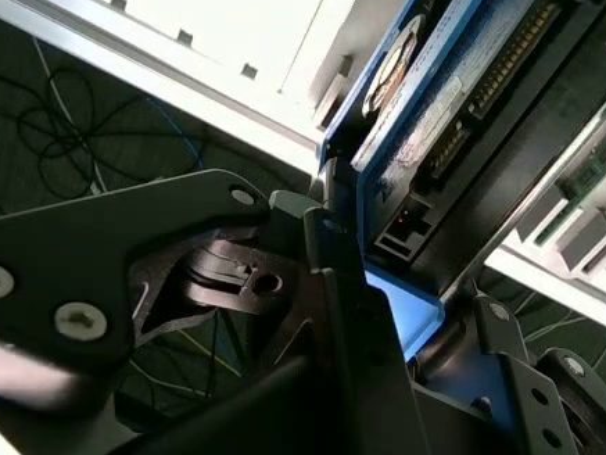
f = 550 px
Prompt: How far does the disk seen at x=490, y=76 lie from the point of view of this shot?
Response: About 11.5 centimetres from the camera.

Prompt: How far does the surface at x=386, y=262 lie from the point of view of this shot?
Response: About 13.2 centimetres from the camera.

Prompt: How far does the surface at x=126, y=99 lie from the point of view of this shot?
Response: About 124.0 centimetres from the camera.

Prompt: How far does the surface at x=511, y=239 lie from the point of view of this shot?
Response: About 34.2 centimetres from the camera.

